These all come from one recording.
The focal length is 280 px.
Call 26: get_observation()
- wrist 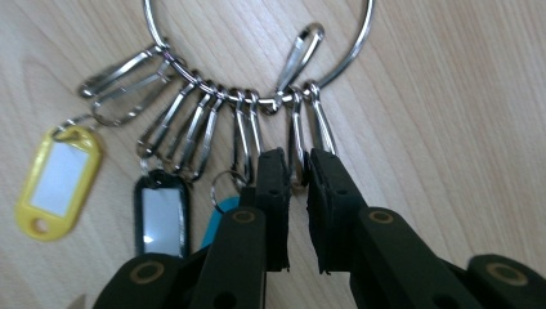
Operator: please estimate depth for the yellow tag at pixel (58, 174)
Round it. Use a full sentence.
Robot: The yellow tag at pixel (58, 174) lies at roughly 11 centimeters from the camera.
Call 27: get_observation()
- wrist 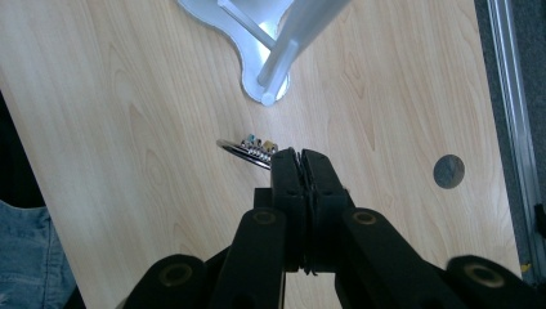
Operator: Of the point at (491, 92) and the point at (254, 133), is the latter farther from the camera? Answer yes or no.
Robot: no
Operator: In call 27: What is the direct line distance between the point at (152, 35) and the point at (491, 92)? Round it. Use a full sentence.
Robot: The point at (152, 35) and the point at (491, 92) are 121 centimeters apart.
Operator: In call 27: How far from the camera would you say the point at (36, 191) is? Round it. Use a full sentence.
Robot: From where the picture was taken, the point at (36, 191) is about 33 centimeters away.
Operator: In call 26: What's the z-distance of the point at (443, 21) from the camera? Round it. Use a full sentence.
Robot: The distance between the lens and the point at (443, 21) is 12 centimeters.
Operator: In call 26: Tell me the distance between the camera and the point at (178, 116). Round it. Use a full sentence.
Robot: From where the picture was taken, the point at (178, 116) is about 11 centimeters away.
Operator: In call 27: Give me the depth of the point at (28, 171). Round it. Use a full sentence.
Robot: The depth of the point at (28, 171) is 32 centimeters.
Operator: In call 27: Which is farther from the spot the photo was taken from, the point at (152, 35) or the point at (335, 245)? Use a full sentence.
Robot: For the point at (152, 35) versus the point at (335, 245), the deeper object is the point at (152, 35).
